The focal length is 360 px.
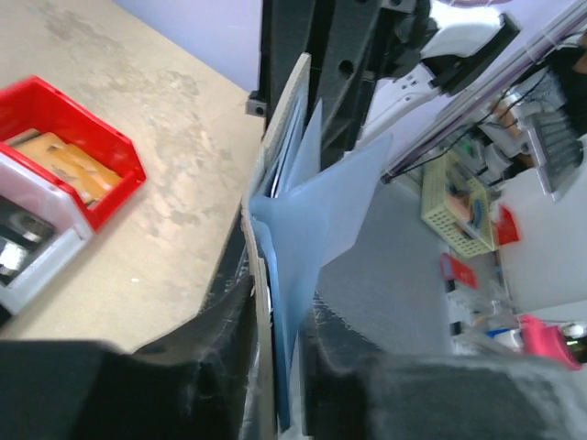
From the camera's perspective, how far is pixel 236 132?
0.736 m

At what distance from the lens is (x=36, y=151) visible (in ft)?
1.548

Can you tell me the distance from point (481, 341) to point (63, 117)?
90.7 centimetres

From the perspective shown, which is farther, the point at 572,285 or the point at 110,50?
the point at 572,285

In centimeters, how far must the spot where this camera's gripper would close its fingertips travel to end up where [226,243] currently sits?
45.3

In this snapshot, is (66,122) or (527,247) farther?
(527,247)

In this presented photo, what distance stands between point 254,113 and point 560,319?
2.838 meters

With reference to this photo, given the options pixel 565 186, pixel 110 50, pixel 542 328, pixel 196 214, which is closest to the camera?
pixel 196 214

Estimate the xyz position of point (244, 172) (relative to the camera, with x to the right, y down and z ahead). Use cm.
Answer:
(-10.3, -9.7, 68.8)

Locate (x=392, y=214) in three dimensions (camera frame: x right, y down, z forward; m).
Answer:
(0.237, -0.021, 0.900)

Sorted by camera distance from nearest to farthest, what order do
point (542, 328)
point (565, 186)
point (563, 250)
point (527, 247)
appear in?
point (565, 186), point (542, 328), point (563, 250), point (527, 247)

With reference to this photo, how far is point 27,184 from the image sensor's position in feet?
1.289

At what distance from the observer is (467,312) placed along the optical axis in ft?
2.864

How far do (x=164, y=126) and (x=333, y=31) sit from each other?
1.751 feet

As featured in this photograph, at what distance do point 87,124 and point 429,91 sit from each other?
480 mm

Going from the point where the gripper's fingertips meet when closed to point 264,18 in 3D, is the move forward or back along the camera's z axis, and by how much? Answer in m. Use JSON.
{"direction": "forward", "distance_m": 0.045}

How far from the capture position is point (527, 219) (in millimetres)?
3017

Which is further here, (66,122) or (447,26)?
(66,122)

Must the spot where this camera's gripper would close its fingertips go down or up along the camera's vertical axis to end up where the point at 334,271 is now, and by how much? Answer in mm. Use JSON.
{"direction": "down", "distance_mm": 68}

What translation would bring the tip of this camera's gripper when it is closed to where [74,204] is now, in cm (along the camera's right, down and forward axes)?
(-25.1, -4.6, 26.1)

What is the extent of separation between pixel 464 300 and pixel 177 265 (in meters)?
0.702

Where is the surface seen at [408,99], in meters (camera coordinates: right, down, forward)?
(0.166, -0.185, 0.532)

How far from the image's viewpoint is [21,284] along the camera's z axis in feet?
1.192

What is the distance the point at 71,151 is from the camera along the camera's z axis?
1.636ft

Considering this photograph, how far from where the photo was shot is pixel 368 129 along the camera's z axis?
1.853 feet

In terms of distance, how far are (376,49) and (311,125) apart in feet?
0.243

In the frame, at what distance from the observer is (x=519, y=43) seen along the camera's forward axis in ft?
2.265
